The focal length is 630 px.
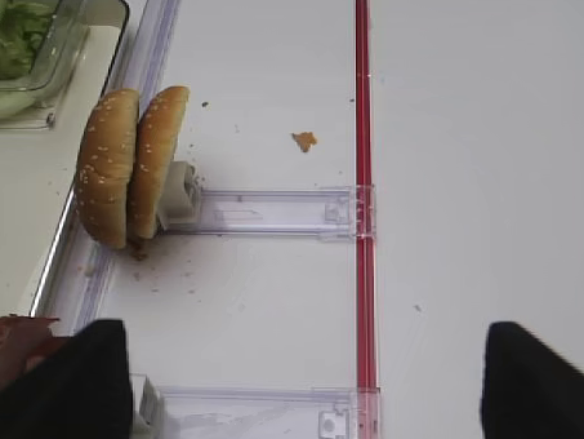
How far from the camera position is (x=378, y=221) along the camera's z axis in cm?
40.5

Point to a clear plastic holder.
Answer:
(272, 212)

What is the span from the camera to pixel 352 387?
13.57 inches

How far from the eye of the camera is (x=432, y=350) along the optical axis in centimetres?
35.4

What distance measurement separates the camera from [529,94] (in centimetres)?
45.9

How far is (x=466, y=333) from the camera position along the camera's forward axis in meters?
0.358

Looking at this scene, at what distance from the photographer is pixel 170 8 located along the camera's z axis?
54.2 cm

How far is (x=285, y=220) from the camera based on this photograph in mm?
409

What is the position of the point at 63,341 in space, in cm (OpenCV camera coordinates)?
(-11.3, 6.0, 32.0)

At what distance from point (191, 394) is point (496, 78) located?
316 millimetres

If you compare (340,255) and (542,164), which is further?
(542,164)

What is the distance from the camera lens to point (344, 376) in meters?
0.349

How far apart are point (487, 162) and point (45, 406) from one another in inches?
15.10

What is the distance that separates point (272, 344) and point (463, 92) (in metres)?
0.240

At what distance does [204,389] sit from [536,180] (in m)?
0.251

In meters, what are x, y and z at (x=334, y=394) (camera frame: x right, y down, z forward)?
(0.023, 0.094, 0.343)

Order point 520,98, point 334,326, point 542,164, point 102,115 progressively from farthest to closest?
point 520,98, point 542,164, point 334,326, point 102,115

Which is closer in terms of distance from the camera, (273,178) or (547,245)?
(547,245)
